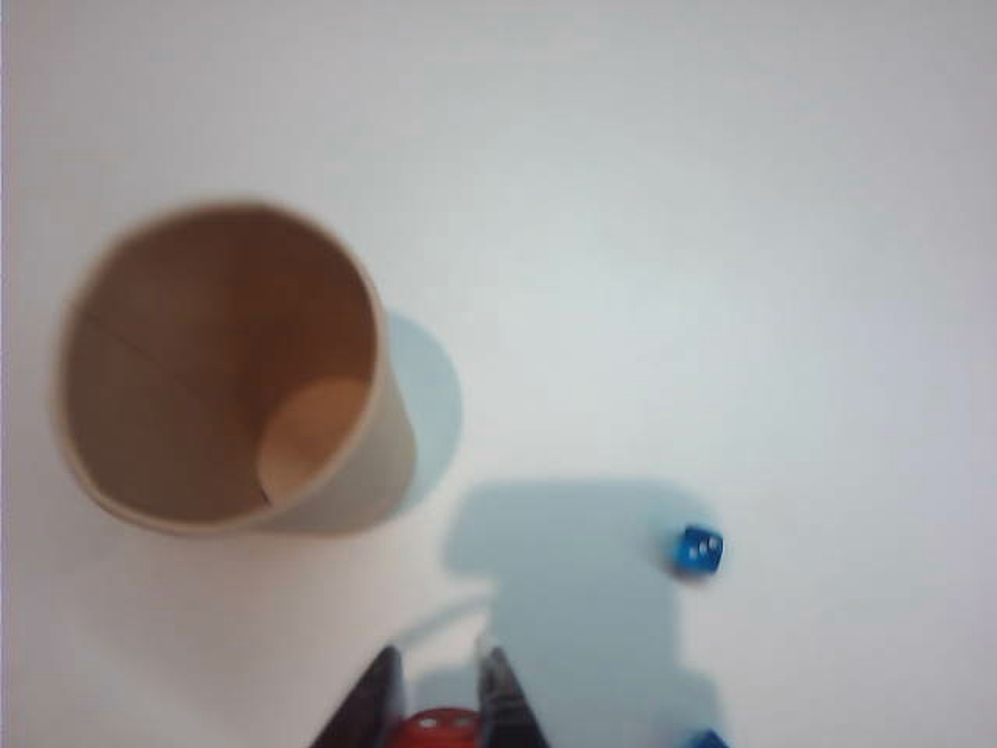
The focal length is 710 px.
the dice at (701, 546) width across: 0.5 inches
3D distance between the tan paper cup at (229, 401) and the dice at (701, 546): 6.1 inches
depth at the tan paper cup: 8.8 inches
